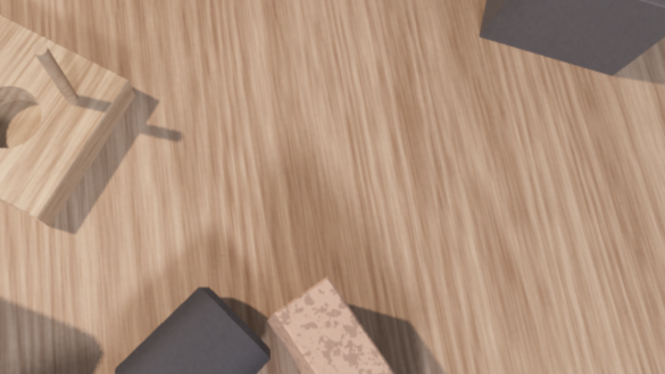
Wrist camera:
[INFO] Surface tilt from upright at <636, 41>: 0°
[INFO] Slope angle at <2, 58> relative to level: 0°
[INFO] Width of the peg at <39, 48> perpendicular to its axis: 0.2 in
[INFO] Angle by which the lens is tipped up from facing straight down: 20°
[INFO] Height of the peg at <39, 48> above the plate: 1.5 in
